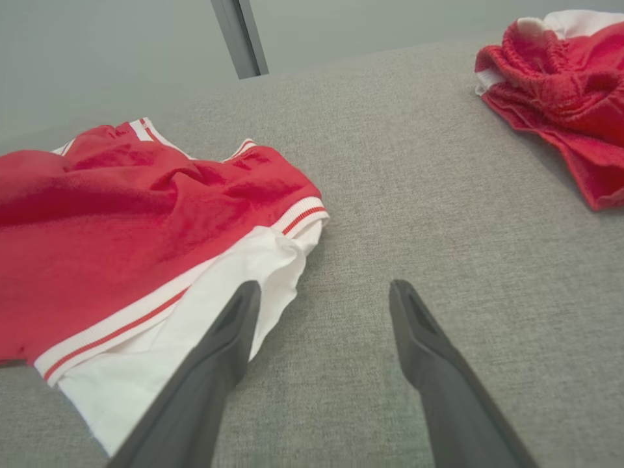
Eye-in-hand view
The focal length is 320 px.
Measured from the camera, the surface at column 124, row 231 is 172 mm away.
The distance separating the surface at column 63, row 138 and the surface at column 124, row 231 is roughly 267 mm.
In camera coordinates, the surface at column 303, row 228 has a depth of 156 mm.
